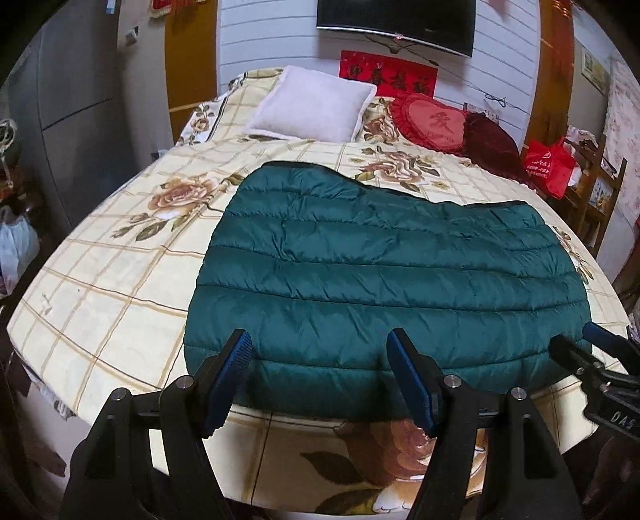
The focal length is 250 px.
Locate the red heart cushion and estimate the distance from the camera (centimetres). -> (432, 119), 92.1 cm
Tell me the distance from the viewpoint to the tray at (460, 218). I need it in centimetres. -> I don't see any tray in this image.
